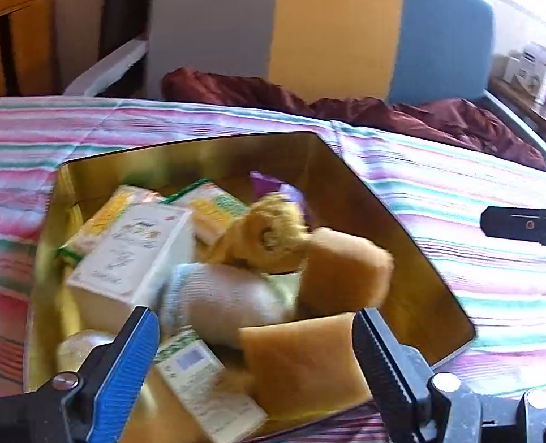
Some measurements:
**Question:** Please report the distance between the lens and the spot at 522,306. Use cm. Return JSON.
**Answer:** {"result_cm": 28.9}

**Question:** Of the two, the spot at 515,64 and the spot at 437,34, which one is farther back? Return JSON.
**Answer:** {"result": "spot at 515,64"}

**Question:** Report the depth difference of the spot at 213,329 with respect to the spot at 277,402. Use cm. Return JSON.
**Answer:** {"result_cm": 3.5}

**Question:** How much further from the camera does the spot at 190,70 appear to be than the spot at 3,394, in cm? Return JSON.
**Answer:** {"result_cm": 41.8}

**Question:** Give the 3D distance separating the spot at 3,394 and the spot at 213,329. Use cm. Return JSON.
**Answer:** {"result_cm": 16.4}

